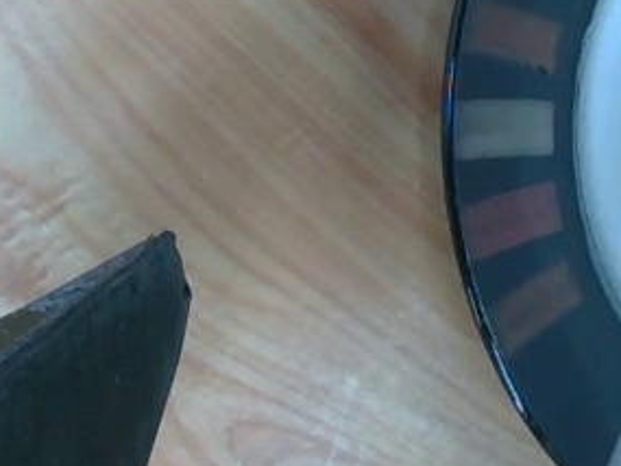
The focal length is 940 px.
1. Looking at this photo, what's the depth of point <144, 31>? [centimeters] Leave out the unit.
19.5
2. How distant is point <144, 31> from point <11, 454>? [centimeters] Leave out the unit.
11.4
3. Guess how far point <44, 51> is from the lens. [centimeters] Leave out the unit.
19.3
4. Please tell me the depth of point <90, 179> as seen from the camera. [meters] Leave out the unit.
0.198
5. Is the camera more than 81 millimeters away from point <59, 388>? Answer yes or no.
yes
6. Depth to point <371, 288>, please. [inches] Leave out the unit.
8.3
